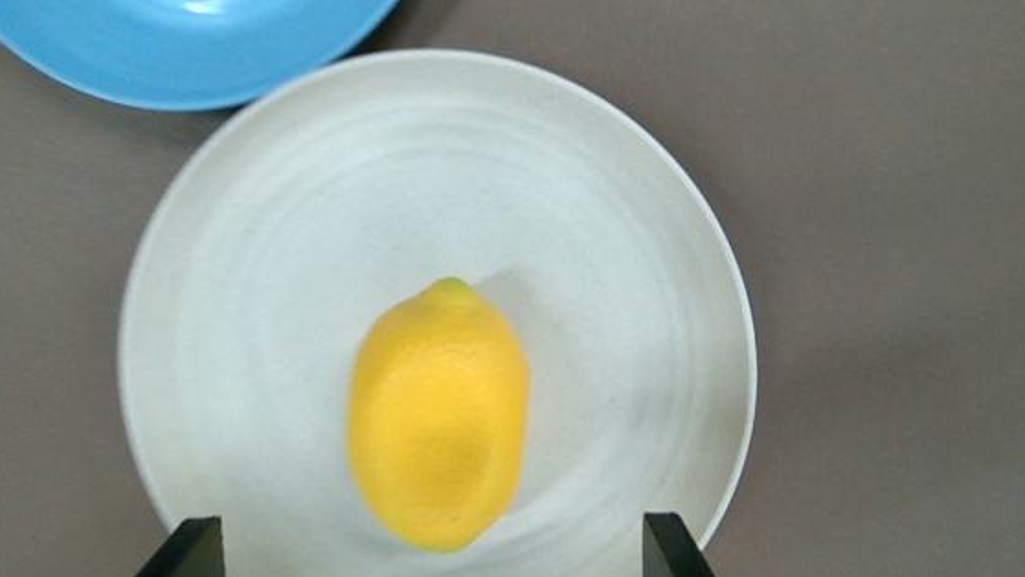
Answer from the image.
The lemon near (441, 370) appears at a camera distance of 21.6 cm.
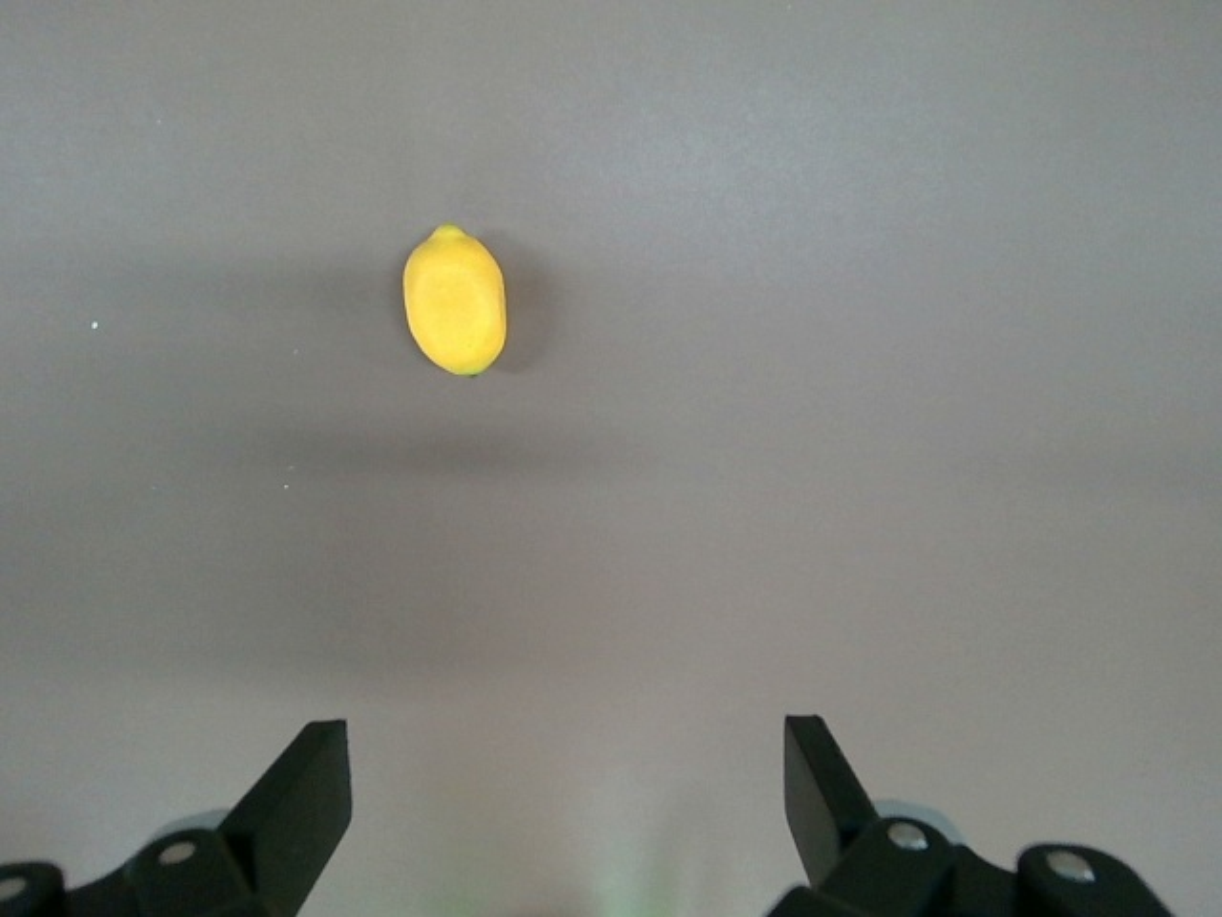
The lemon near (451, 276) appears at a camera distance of 42.8 cm.
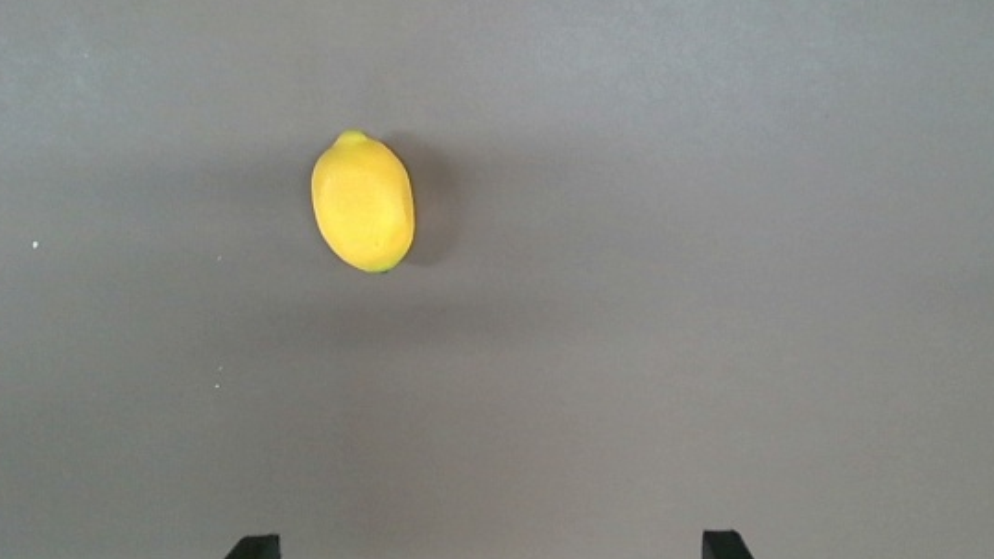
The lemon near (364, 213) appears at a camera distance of 43.6 cm.
